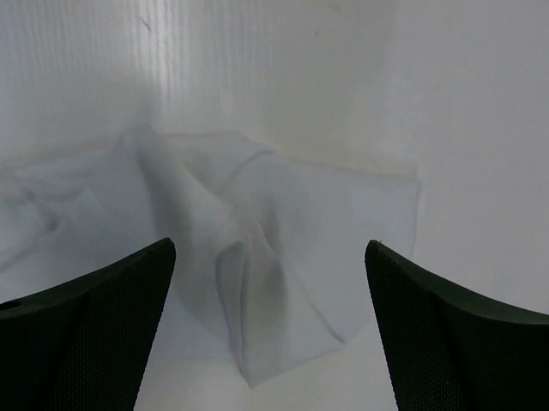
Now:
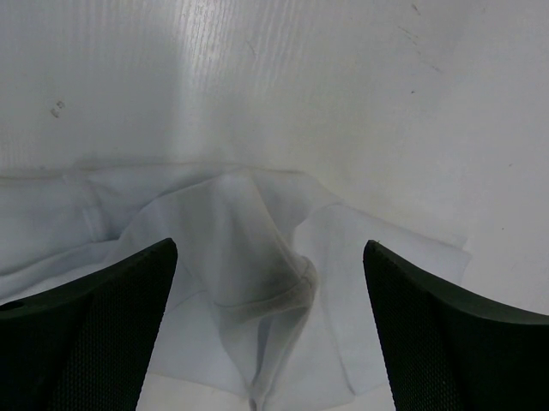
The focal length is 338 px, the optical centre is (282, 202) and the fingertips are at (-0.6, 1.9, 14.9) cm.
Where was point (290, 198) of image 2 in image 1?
[217, 156]
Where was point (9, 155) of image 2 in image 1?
out of view
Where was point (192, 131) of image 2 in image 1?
[103, 110]
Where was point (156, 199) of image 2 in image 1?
[87, 183]
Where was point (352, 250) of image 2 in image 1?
[295, 196]
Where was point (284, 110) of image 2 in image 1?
[187, 73]
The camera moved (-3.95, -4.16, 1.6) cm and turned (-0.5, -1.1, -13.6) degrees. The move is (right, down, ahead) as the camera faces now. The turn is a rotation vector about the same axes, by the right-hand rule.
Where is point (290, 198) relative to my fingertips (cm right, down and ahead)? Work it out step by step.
Match in image 1: (217, 156)
Lens distortion: small
Corrected for the turn = (217, 156) rotated by (0.5, 1.1, 13.6) degrees = (237, 140)
Disparity in y = 140 - 198 = -58 px
Pixels from centre = 140 - 202 = -62 px
Depth = (focal length · move down - pixels from centre · move ahead) / disparity = (338 · (-4.16) - (-62) · 1.6) / (-58) = (-1406.08 - (-99.2)) / (-58) = -1306.88 / (-58) = 22.5 cm
Right of the camera = (x - centre x) · depth / focal length = (290 - 282) · 22.5 / 338 = 0.5 cm
Down from the camera = (y - centre y) · depth / focal length = (198 - 202) · 22.5 / 338 = -0.3 cm
Offset = (right, down, depth) - fingertips = (0.5, -0.3, 22.5) - (-0.6, 1.9, 14.9) = (1.1, -2.2, 7.6) cm
Would the fingertips close on that exact spot? no
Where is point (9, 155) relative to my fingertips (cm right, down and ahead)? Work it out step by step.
Match in image 1: out of view, so can't triangulate
Depth ≈ 17.0 cm
Right of the camera ≈ -14.0 cm
Down from the camera ≈ -2.4 cm
Offset = (right, down, depth) - fingertips = (-14.0, -2.4, 17.0) - (-0.6, 1.9, 14.9) = (-13.4, -4.3, 2.1) cm
Would the fingertips close on that exact spot? no
